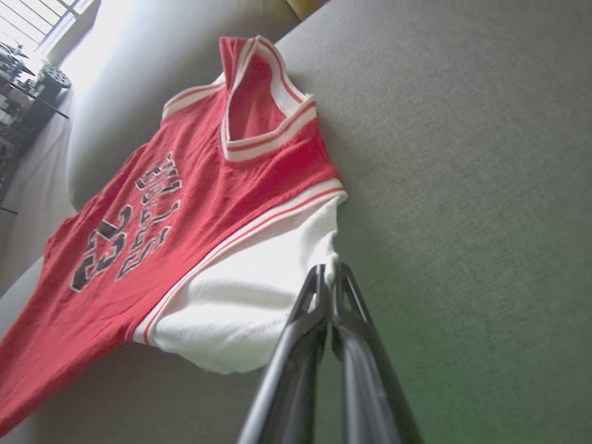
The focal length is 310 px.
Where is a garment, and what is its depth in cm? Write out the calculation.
Location: (232, 171)
Edge pixels: (24, 417), (303, 95)
Size in the image = √((303 - 24)² + (417 - 95)²) = 426 px
Actual size ≈ 35.6 cm
Distance from the camera = focal length · actual size / size in the image = 310 · 35.6 / 426 = 25.9 cm
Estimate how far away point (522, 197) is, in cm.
16.7
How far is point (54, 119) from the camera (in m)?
2.147
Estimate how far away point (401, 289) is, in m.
0.178
